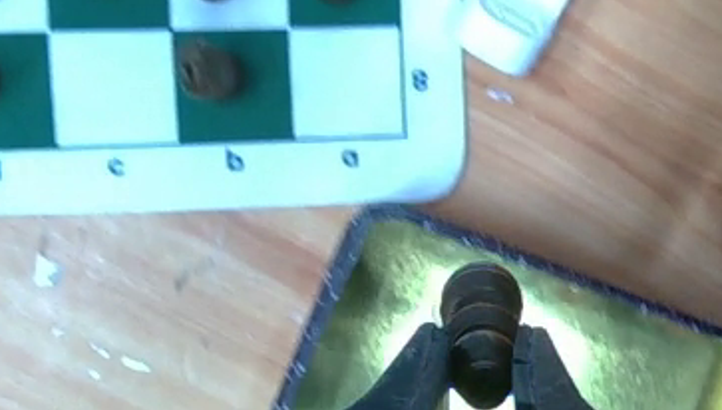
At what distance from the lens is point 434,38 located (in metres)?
0.292

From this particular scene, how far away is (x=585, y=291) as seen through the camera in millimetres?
294

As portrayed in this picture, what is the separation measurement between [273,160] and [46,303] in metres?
0.086

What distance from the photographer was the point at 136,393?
0.988 ft

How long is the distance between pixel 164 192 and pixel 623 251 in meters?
0.158

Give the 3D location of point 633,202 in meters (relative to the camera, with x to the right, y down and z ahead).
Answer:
(0.098, -0.001, 0.297)

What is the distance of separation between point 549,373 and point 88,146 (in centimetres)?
21.8

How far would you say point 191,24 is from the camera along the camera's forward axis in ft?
0.960

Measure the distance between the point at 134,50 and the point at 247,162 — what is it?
0.162ft

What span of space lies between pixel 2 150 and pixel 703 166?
9.25 inches

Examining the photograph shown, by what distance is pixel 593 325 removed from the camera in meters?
0.298

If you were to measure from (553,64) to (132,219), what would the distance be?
15.1cm

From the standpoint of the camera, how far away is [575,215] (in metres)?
0.297

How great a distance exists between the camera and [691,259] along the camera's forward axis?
0.298 metres

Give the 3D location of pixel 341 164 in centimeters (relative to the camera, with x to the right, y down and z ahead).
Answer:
(-0.5, -1.4, 29.4)

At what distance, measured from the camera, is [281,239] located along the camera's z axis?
298 millimetres

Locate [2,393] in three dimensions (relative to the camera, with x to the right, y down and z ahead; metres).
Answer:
(-0.114, 0.062, 0.301)

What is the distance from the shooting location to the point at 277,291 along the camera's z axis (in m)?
0.299
